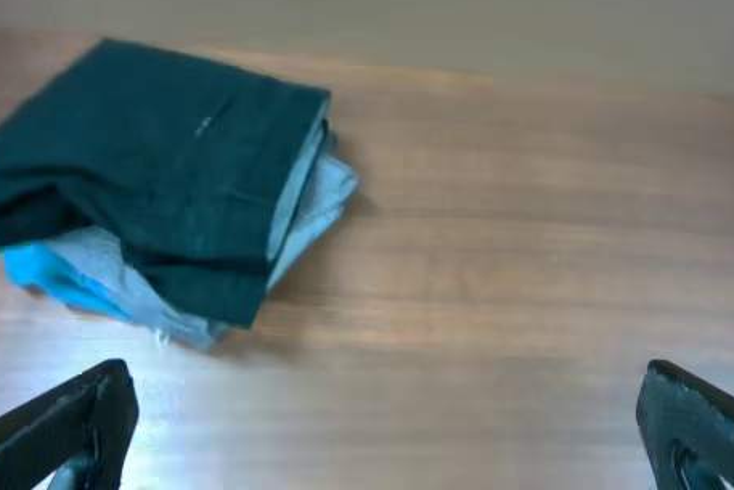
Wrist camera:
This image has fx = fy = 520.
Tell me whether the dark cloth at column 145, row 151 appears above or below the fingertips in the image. Above
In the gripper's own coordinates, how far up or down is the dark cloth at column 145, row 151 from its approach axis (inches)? Down by 3.3 in
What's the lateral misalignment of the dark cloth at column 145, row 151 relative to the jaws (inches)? Left by 8.3 in
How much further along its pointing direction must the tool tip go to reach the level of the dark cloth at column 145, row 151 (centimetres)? Around 34.5 cm
